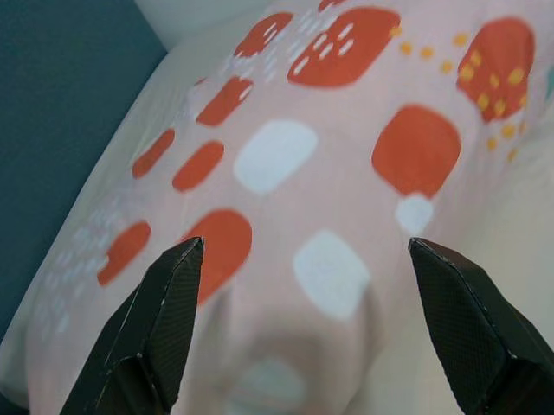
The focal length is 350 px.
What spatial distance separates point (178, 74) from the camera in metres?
0.854

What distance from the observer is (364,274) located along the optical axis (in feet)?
0.568

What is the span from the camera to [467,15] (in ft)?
0.786

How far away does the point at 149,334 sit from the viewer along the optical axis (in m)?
0.070

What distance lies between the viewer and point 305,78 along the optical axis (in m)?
0.240

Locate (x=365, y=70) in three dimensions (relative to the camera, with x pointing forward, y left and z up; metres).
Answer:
(0.229, -0.059, 0.087)

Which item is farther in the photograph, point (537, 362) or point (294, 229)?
point (294, 229)

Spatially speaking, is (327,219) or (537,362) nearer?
(537,362)

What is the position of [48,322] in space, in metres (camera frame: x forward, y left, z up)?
(0.236, 0.155, -0.082)

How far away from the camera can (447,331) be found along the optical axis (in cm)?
8.8

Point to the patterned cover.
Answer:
[321, 199]

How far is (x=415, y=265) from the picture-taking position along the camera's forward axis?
0.363 feet

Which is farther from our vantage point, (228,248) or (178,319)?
(228,248)

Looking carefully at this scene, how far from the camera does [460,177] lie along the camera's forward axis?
21.4 centimetres

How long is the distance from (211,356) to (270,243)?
0.203ft

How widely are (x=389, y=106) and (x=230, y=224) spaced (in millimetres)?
122

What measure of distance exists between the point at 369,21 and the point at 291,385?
23.9 cm

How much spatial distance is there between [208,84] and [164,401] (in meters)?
0.300
